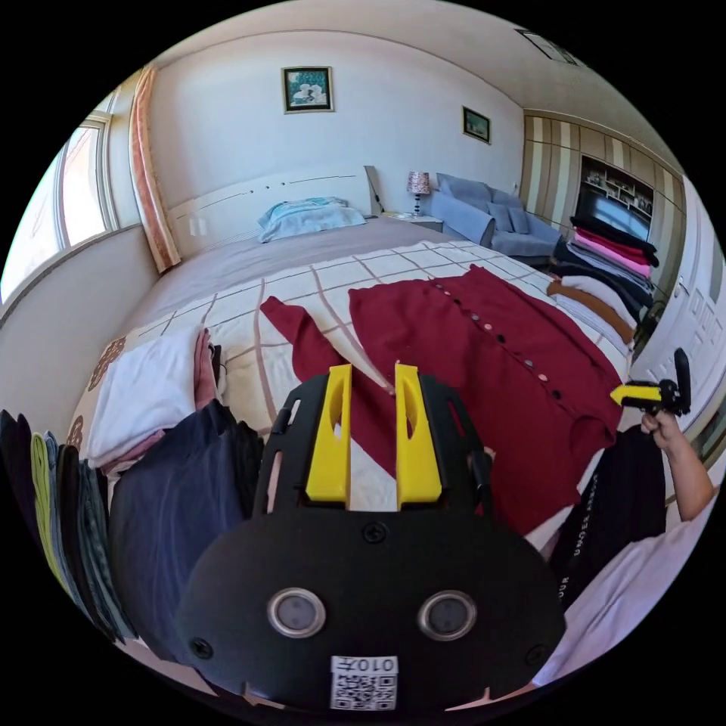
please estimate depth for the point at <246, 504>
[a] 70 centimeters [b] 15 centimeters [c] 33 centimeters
b
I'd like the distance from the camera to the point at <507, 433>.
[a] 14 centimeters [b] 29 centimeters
b
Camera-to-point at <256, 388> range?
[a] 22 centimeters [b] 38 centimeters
b
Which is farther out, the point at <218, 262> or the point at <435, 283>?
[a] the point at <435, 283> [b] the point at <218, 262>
b
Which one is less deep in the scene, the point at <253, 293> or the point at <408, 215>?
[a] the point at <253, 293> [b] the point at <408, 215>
a
